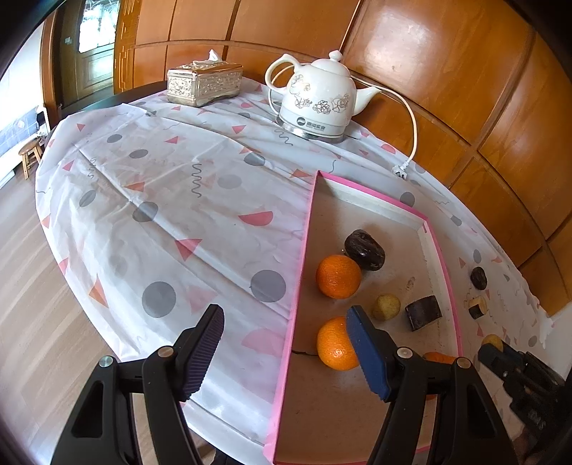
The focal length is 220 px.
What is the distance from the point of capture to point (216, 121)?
357mm

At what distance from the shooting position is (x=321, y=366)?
0.501 feet

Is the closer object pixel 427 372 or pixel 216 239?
pixel 427 372

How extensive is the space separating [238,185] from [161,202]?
0.097 meters

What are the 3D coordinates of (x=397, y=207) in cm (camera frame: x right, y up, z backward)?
(16.1, 5.9, -28.2)

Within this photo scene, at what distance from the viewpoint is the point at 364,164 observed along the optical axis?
352 mm

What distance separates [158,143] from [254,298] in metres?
0.295

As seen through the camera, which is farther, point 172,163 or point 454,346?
point 172,163

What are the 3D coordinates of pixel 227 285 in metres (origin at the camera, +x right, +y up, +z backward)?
(-0.047, -0.030, -0.176)

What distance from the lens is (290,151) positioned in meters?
0.327

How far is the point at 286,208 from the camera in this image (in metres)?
0.253

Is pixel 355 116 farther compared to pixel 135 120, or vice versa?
pixel 355 116

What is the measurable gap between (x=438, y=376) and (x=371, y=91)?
0.475m

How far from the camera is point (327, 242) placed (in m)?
0.232

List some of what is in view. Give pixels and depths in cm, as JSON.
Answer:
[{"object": "patterned tablecloth", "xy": [161, 200], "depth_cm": 21.3}, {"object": "white electric kettle", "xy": [317, 98], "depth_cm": 33.0}, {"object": "silver tissue box", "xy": [203, 82], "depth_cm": 36.1}, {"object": "pink-edged cardboard tray", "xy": [310, 316], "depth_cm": 17.6}, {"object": "dark wrinkled fruit", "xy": [364, 249], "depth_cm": 19.7}, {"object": "small tan fruit", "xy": [386, 306], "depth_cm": 17.7}]

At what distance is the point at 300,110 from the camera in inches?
14.06

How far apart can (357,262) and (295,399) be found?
0.446ft

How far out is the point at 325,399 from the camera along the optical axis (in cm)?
13.7
